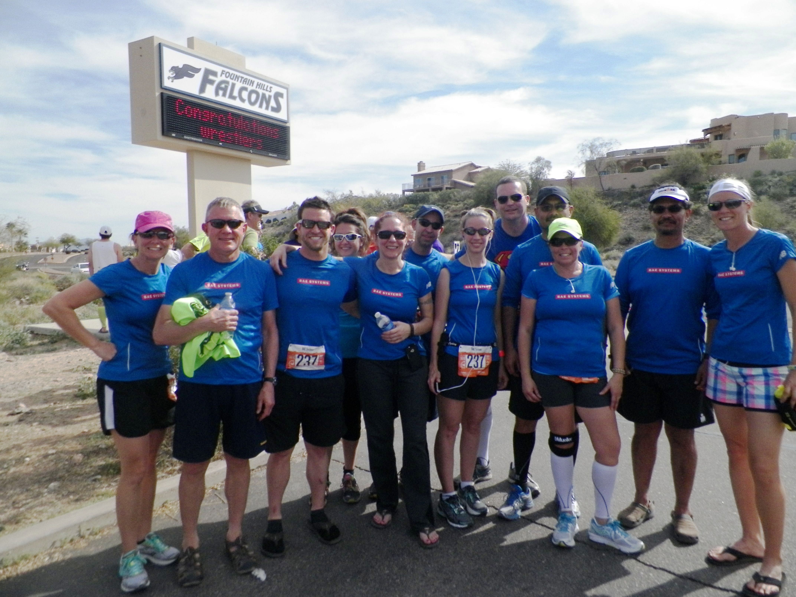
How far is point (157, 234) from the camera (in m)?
2.478
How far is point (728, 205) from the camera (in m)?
2.373
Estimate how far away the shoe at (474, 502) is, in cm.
327.0
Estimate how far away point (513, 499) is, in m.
3.135
